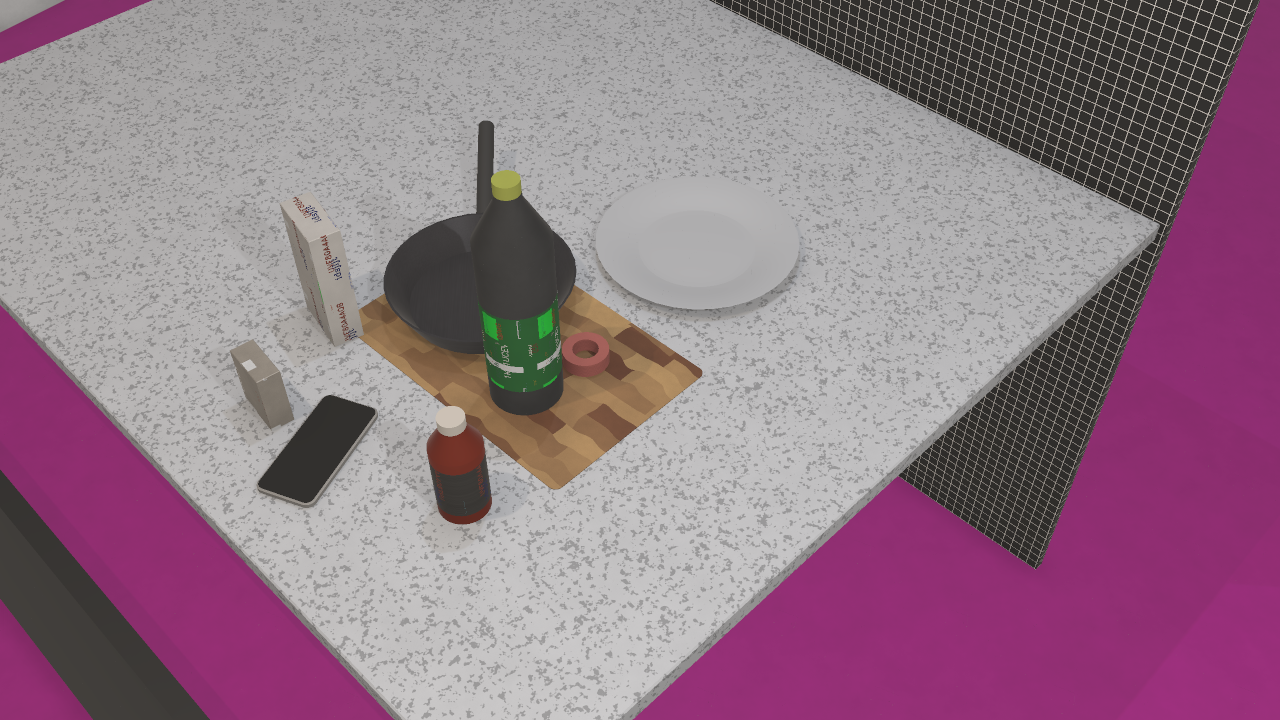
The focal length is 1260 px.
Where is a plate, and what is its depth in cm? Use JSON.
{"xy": [697, 242], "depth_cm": 168.1}
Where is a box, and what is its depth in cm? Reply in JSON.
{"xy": [322, 268], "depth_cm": 146.4}
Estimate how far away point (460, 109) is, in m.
1.901
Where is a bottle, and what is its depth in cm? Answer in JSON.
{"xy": [517, 300], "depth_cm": 134.1}
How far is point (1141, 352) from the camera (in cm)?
265.9
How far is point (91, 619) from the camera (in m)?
1.036
